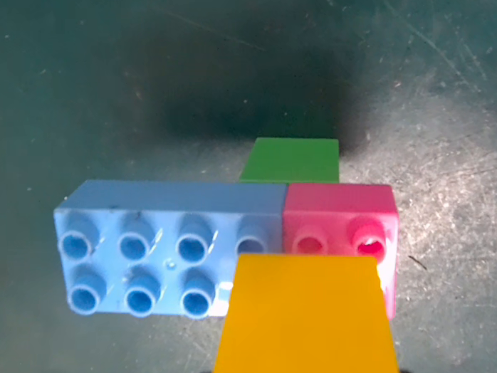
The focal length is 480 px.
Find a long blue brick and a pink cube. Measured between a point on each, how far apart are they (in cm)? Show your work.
Long blue brick: at (154, 240), depth ≈ 13.4 cm
Pink cube: at (339, 217), depth ≈ 13.0 cm
Gap in the image plane ≈ 5.2 cm
Depth gap = 13.4 − 13.0 = 0.4 cm
Total distance = √(gap in the image plane² + depth gap²) = √(5.2² + 0.4²) = 5.2 cm
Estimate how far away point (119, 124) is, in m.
0.19
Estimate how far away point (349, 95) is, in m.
0.18
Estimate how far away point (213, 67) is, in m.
0.18
